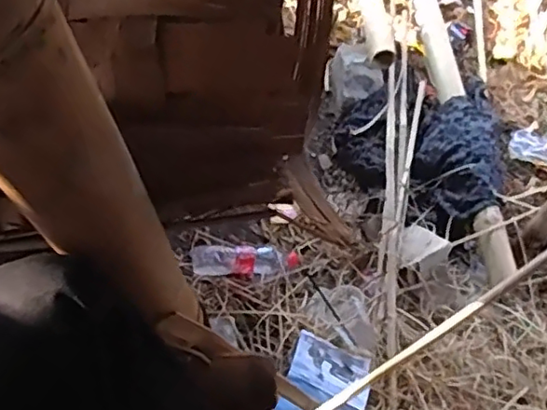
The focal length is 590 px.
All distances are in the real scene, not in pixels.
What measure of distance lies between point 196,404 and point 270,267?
704 millimetres

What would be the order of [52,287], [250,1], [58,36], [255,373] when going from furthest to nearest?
[255,373]
[250,1]
[52,287]
[58,36]

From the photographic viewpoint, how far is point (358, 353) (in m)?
1.126

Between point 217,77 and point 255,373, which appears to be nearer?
point 217,77

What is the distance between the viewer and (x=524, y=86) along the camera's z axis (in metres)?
1.557

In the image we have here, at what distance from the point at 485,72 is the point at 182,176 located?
1.288m

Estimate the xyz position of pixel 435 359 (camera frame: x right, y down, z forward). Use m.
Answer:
(0.316, 0.301, 1.160)

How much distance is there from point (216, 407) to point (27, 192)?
1.096 feet

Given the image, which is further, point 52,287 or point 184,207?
point 184,207

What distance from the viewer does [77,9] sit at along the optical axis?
1.583 feet

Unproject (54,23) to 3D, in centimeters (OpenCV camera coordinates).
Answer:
(-10.5, -8.7, 28.4)

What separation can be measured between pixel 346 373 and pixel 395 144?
571 mm

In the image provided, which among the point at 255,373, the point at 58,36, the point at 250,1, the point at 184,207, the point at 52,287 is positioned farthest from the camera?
the point at 255,373

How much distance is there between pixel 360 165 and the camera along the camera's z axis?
55.23 inches

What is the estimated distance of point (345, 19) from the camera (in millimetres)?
1651

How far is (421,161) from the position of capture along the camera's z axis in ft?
4.521

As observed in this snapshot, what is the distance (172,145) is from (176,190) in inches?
1.61

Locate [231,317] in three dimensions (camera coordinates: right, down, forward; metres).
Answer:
(-0.083, 0.223, 1.170)

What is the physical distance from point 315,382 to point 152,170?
2.275ft

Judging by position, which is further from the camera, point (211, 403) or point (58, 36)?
point (211, 403)

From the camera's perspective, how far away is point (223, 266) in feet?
4.076

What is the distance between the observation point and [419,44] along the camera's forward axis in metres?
1.609

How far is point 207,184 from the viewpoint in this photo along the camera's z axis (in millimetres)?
517
